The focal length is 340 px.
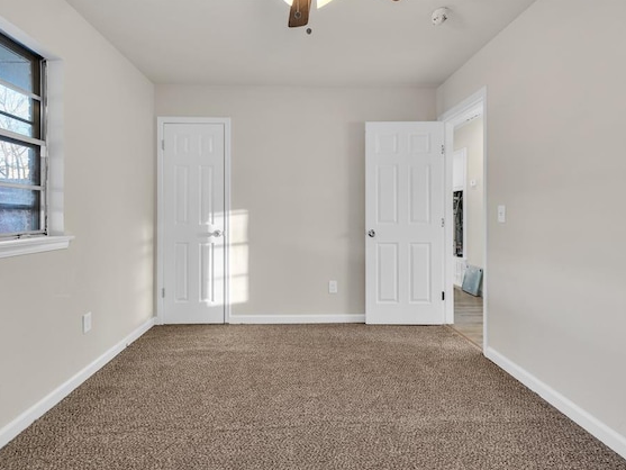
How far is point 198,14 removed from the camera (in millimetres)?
2168

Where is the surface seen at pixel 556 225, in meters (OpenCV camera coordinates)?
(1.38, -0.05, 1.99)

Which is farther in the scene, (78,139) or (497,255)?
(497,255)

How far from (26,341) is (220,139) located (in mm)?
2288

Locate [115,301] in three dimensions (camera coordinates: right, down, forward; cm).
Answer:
(-153, 52, 259)

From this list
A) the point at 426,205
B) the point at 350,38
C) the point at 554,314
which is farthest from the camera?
the point at 426,205

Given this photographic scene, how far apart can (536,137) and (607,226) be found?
73 cm

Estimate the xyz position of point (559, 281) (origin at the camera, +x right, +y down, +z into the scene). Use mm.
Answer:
(1383, 263, 1977)

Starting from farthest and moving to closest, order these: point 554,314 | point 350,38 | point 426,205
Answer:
point 426,205, point 350,38, point 554,314

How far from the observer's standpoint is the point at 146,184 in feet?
10.4

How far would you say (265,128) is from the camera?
3391 mm

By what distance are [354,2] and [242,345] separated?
2585 millimetres

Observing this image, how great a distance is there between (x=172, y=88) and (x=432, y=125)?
8.43 feet

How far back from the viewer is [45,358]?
1832 mm

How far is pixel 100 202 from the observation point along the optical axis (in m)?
2.38

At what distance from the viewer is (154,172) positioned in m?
3.31

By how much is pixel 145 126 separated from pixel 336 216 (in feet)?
6.59

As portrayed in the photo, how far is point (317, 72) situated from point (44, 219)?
2381 millimetres

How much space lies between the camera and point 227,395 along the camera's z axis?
2.02 meters

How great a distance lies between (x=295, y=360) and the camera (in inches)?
99.8

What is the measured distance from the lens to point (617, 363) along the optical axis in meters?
1.64

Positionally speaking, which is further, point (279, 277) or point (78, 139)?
point (279, 277)

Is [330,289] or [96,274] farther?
[330,289]
